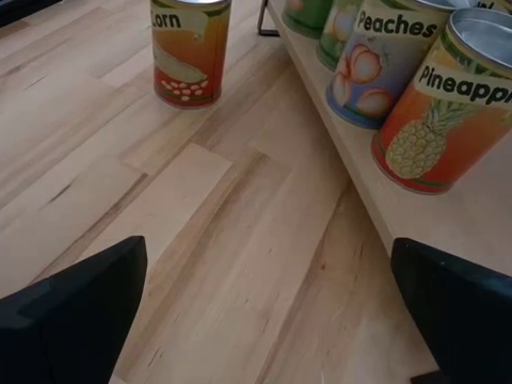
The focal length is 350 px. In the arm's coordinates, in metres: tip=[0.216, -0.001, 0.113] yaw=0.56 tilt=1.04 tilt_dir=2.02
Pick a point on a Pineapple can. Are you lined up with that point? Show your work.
Pineapple can: pixel (465, 101)
Going straight down, the gripper lands at: (221, 359)
Gap right in the picture ≈ 0.115 m
Gap up in the picture ≈ 0.107 m
Picture right, in the arm's axes = (cos(yaw), sin(yaw)) = (cos(0.56), sin(0.56)) = (0.847, 0.531)
Picture up, in the arm's axes = (-sin(yaw), cos(yaw)) = (-0.531, 0.847)
Move = gap right · picture right + gap up · picture up = 0.115 · (0.847, 0.531) + 0.107 · (-0.531, 0.847) = (0.041, 0.152) m
New position = tip + move = (0.216, -0.001) + (0.041, 0.152) = (0.257, 0.151) m
Length of the move = √(0.041² + 0.152²) = 0.157 m
Lined up (within 0.02 m)? 0.157 ≥ 0.02, so no
